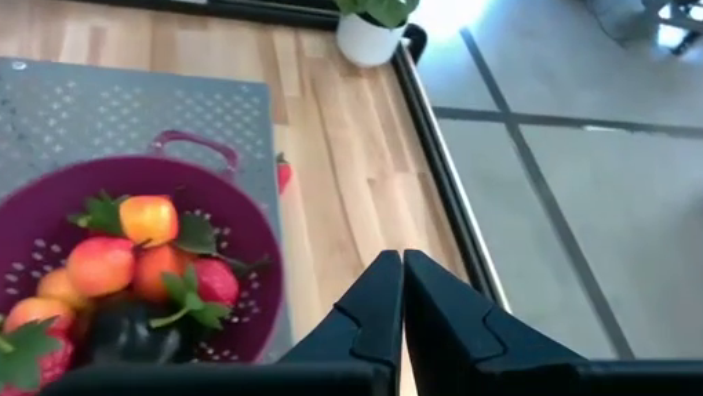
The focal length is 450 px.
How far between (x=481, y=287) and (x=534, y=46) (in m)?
2.626

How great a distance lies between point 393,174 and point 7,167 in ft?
1.325

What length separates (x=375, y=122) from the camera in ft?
2.097

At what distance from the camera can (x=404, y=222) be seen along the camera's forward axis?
0.553 m

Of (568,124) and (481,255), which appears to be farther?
(568,124)

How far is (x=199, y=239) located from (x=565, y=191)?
2085 mm

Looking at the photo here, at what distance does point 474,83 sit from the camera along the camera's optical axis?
2.325m

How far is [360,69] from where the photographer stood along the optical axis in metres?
0.695

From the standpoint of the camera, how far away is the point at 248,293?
265 millimetres

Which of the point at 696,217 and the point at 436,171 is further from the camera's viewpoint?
the point at 696,217

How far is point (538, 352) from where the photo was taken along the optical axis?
5.9 centimetres

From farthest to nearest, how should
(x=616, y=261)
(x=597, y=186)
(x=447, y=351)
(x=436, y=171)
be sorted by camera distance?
(x=597, y=186) → (x=616, y=261) → (x=436, y=171) → (x=447, y=351)

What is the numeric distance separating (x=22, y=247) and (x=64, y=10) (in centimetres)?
47.8

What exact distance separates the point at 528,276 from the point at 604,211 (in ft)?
2.129

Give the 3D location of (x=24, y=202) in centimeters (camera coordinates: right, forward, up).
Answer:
(-16.8, 23.6, -0.2)

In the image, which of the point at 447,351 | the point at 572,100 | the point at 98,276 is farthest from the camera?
the point at 572,100

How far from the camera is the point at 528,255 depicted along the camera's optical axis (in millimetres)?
1761

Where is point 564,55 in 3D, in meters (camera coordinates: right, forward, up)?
(1.344, 2.763, 0.895)

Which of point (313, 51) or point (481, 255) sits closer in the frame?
point (481, 255)

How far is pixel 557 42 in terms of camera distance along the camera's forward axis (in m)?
2.839

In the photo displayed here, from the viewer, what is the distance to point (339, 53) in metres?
0.702

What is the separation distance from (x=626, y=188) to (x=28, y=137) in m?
2.465

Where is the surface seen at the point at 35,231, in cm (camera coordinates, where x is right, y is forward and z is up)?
(-17.0, 24.7, -1.8)
